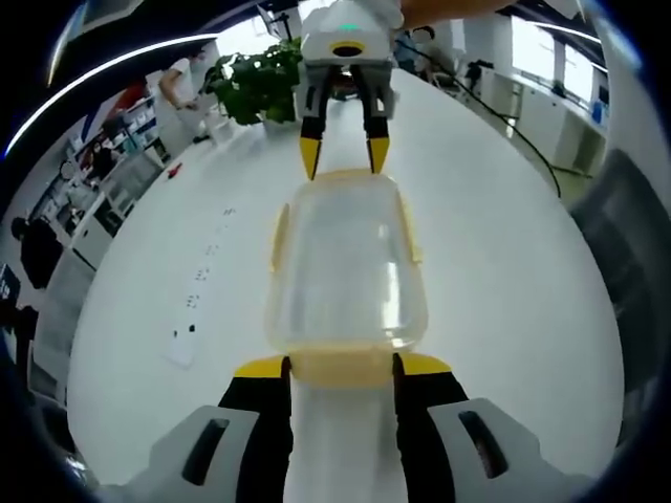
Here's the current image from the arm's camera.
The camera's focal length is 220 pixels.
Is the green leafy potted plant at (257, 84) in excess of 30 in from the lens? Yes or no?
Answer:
no
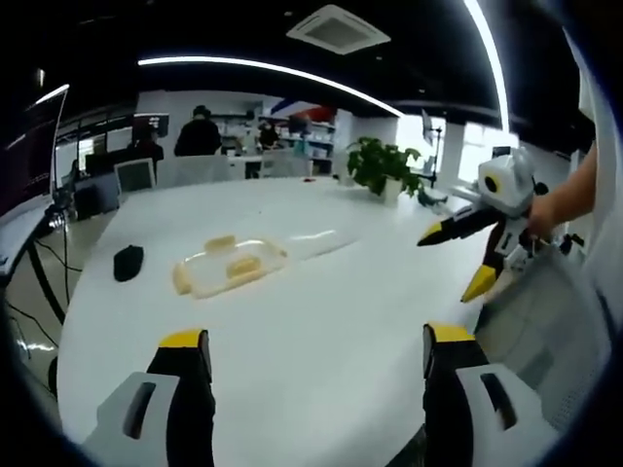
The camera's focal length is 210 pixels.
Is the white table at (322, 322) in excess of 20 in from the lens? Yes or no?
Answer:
no
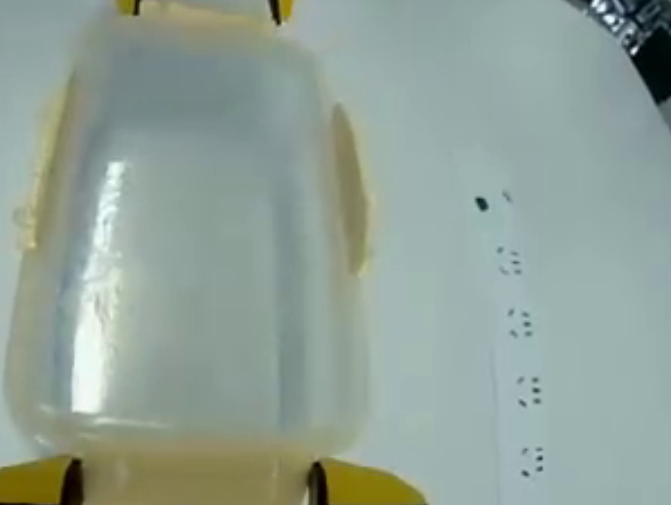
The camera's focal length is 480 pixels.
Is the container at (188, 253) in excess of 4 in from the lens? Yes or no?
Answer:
yes
